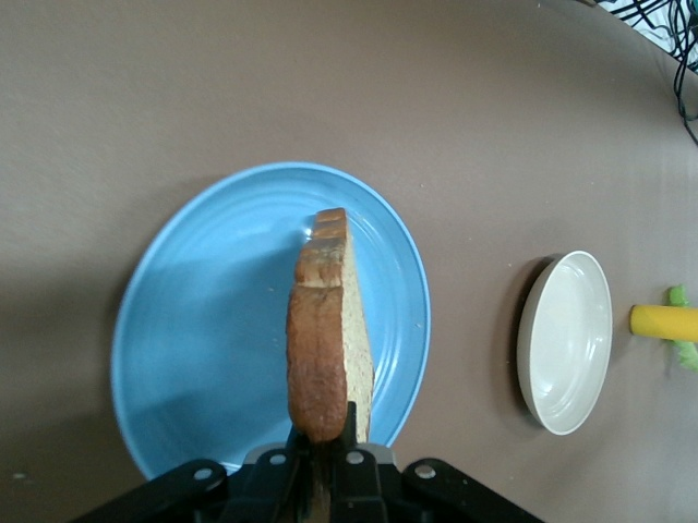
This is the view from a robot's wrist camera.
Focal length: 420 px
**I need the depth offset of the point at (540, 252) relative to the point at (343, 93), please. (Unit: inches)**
approx. 7.0 in

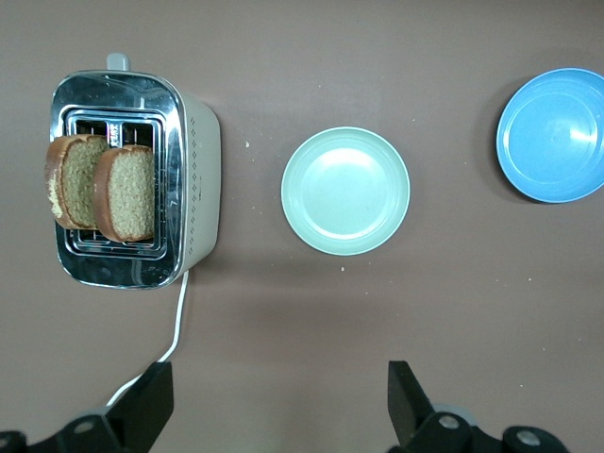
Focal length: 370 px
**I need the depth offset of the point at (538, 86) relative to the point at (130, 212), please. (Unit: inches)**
approx. 5.8 in

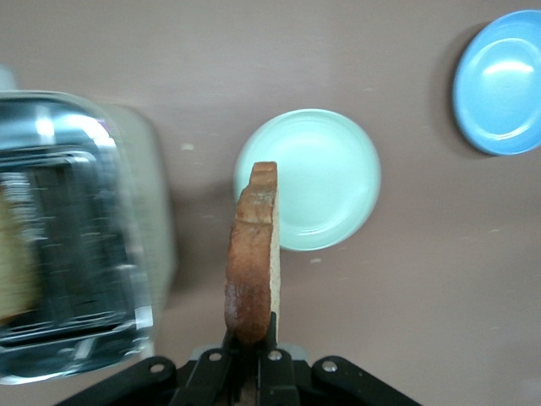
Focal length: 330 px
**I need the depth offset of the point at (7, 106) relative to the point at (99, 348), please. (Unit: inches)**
approx. -2.1 in

